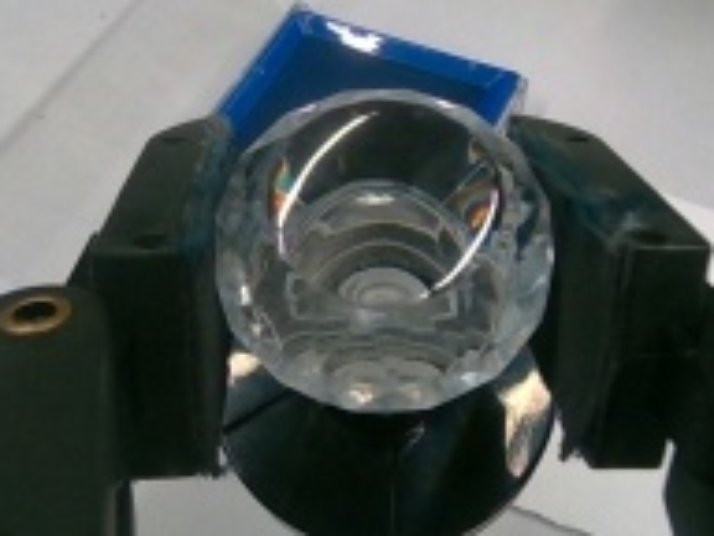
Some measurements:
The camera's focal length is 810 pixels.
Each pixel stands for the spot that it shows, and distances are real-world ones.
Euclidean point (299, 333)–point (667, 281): 1.5 in
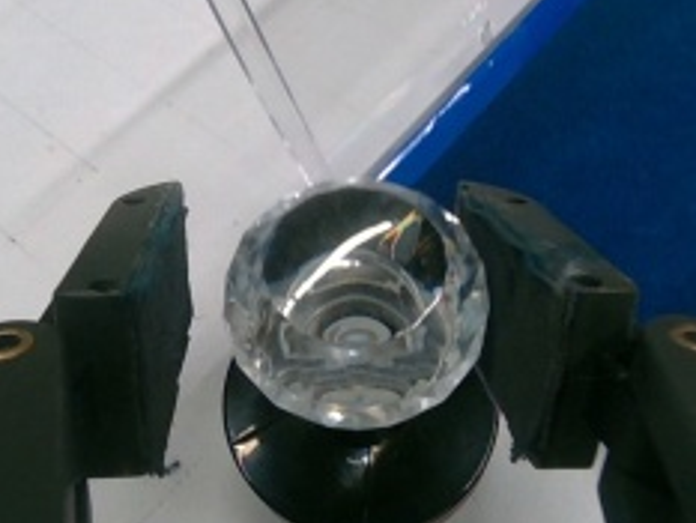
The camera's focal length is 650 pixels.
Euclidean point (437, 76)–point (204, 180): 2.9 in
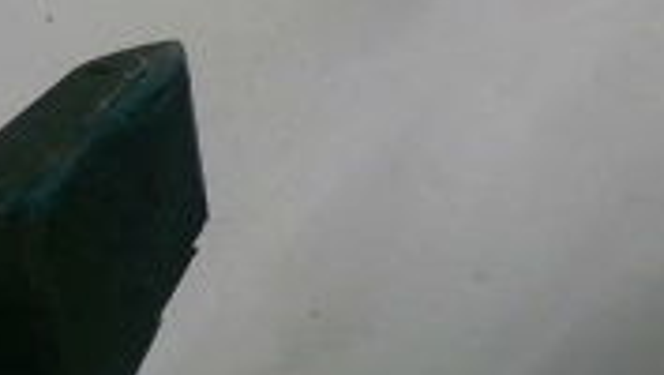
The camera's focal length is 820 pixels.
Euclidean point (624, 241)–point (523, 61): 1.8 in
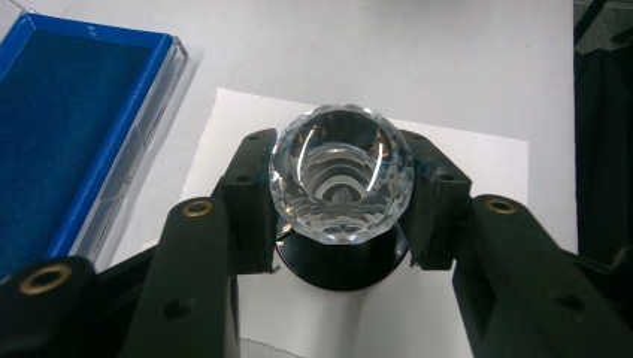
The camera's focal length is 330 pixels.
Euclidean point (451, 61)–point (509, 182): 2.6 in
